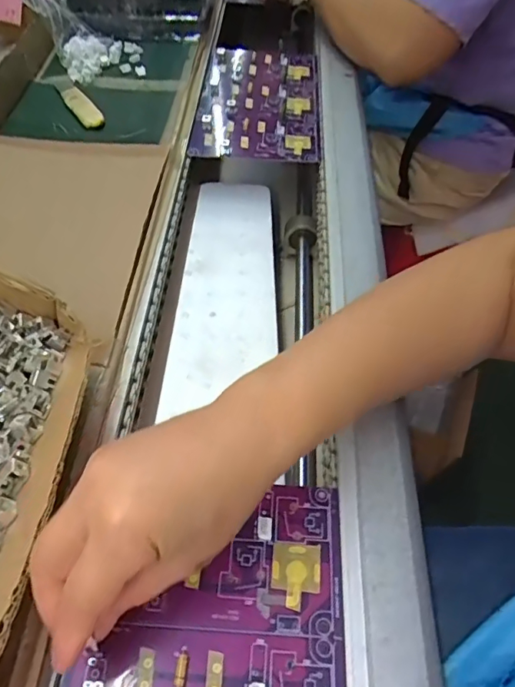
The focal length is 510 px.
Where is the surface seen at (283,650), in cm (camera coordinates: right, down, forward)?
(1.4, 16.4, 27.1)

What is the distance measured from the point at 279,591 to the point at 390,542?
0.070 m

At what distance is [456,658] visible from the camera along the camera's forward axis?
413mm

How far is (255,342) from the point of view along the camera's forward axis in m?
0.459

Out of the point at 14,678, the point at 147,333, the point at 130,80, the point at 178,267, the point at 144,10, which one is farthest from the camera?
the point at 144,10

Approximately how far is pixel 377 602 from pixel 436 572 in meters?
0.207

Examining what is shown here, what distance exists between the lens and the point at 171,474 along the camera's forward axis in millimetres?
216

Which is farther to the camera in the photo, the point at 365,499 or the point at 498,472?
the point at 498,472

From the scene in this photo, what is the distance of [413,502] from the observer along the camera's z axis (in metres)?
0.311

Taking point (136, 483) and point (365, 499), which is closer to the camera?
point (136, 483)

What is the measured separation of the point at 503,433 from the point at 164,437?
976 millimetres

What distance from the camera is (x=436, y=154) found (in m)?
0.773

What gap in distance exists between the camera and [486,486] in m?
1.105

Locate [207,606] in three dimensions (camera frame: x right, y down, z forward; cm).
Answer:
(-2.8, 14.7, 28.2)

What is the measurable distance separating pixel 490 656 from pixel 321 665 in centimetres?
22.6

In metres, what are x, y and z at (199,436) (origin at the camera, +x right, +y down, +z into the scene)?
(-0.027, 0.044, 0.237)

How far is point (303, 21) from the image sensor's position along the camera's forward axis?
0.993 meters

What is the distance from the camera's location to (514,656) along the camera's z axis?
0.405 metres

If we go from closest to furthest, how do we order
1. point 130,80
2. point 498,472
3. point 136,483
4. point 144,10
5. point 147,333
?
point 136,483, point 147,333, point 130,80, point 144,10, point 498,472

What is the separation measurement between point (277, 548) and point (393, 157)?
717mm

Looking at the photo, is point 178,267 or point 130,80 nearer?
point 178,267

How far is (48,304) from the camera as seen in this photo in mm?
319

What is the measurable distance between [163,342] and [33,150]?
0.863ft
